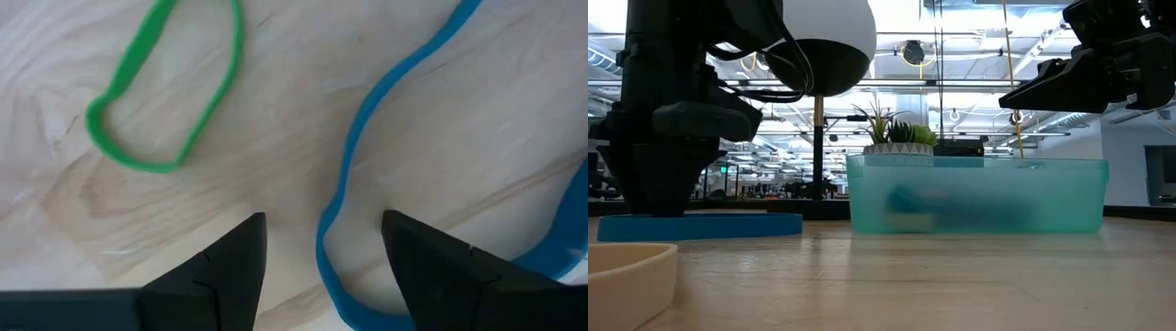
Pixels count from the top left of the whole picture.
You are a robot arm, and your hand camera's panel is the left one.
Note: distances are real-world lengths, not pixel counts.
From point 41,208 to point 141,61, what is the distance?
0.08 metres

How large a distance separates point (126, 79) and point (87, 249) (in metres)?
0.08

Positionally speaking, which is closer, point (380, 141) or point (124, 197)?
point (380, 141)

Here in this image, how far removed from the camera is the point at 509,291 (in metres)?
0.05

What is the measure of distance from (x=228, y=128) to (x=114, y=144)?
1.81 inches

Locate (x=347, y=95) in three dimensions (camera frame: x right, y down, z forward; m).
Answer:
(0.017, -0.024, 0.096)

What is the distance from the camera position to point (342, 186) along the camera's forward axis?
10.6 cm

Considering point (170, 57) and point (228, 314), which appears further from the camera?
point (170, 57)

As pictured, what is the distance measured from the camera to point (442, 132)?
96 mm

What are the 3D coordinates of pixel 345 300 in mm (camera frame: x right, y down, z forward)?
(20, 55, 123)

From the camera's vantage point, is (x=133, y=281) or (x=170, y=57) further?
(x=133, y=281)

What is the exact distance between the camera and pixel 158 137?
109 millimetres

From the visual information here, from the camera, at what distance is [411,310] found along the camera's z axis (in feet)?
0.28

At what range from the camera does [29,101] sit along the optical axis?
10.9 centimetres

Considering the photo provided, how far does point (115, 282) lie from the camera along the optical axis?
13.8 centimetres

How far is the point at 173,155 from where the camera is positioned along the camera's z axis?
111 millimetres

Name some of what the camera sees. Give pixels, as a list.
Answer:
- blue band (346, 171)
- small green band (161, 102)

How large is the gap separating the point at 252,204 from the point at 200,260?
1.84 inches
